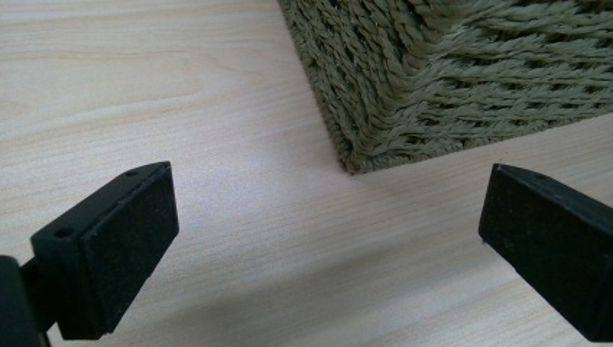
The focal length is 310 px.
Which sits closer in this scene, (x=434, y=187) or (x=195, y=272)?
(x=195, y=272)

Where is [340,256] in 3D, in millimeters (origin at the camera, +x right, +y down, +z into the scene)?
(14, 33, 127)

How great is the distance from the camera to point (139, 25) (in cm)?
16.5

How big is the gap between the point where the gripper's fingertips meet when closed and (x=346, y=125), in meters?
0.033

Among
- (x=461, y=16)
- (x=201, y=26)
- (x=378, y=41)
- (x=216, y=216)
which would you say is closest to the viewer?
(x=461, y=16)

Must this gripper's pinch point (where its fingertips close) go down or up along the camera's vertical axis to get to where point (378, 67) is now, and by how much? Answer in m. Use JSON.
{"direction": "up", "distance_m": 0.038}

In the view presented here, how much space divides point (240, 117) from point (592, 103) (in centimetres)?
17.8

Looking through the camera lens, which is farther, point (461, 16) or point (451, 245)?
point (451, 245)

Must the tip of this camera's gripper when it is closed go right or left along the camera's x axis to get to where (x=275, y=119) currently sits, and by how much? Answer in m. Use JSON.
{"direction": "left", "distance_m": 0.025}

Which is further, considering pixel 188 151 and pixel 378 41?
pixel 188 151

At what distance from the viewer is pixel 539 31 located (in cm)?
9.3

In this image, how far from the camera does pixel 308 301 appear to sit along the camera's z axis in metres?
0.117

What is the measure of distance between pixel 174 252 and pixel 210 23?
0.408ft

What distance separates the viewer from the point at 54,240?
5.4 cm

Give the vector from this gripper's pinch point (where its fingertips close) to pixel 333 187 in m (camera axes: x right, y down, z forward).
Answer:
(0.002, 0.004, 0.028)

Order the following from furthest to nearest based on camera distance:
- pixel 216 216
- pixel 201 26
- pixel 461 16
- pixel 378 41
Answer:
pixel 201 26 > pixel 216 216 > pixel 378 41 > pixel 461 16

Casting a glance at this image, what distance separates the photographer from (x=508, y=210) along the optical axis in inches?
3.25

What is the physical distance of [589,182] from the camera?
0.161 metres

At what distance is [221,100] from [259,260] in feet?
0.257

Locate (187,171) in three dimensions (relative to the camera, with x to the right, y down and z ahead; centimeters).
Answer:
(-5.1, -0.1, 13.3)

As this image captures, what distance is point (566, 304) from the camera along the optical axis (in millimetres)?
68

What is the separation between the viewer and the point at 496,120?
0.464 ft

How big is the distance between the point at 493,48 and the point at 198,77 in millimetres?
126

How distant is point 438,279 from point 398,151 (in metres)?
0.056

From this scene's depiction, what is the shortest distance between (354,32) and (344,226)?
7.6 cm

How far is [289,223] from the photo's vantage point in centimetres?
13.0

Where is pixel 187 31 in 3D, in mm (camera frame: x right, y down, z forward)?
(-64, -76, 167)
